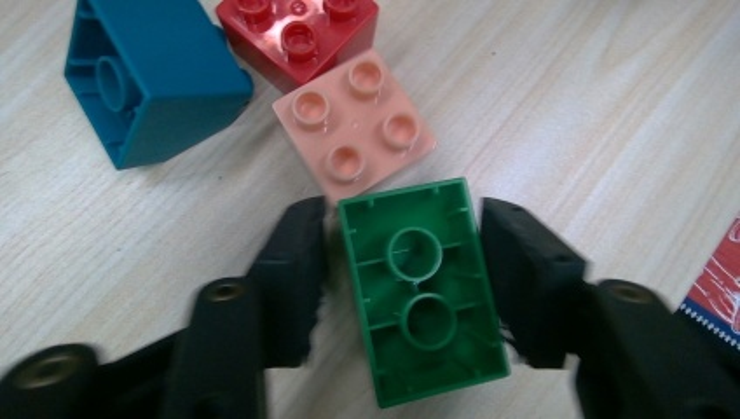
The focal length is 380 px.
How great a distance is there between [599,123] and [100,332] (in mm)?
164

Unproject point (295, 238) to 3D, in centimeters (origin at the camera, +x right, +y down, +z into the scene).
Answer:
(-1.5, 0.6, 7.6)

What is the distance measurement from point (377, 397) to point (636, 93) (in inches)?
5.03

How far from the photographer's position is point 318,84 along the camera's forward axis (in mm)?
97

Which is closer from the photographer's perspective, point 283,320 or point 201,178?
point 283,320

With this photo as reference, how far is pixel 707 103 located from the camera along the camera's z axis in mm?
129

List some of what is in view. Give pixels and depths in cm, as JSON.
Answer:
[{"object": "red studded plastic brick", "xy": [301, 34], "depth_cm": 9.9}, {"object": "flat salmon-pink four-stud plastic brick", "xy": [355, 130], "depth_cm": 9.7}, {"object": "green plastic building brick", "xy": [419, 322], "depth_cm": 9.3}, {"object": "teal plastic brick", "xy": [149, 82], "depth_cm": 8.2}]

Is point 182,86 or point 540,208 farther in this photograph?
point 540,208

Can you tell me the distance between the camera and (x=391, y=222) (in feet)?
0.309

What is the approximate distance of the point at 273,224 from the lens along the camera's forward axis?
0.111 m

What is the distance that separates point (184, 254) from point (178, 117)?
39mm

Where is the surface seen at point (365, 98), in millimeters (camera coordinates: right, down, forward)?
(-1, -28, 97)

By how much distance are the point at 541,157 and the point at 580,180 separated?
0.015 meters

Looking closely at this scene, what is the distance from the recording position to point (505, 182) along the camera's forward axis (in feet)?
0.391

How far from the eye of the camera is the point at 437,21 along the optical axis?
12.4 cm

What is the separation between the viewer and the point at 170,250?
0.108m

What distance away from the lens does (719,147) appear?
127 mm
